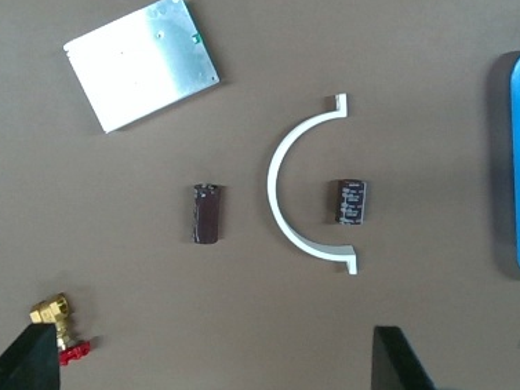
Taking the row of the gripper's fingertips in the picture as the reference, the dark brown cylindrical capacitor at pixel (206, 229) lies above it.
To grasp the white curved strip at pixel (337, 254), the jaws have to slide right.
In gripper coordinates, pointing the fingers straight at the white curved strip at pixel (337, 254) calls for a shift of 10.8 cm right and 8.7 cm down.
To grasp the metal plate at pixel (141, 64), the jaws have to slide left.
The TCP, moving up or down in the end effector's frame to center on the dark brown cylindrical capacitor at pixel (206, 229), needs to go 5.7 cm down.
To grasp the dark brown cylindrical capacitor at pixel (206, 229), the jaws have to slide left.
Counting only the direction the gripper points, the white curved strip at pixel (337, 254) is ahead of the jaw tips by 42.3 cm.
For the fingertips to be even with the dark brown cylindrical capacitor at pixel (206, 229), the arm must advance 41.2 cm.
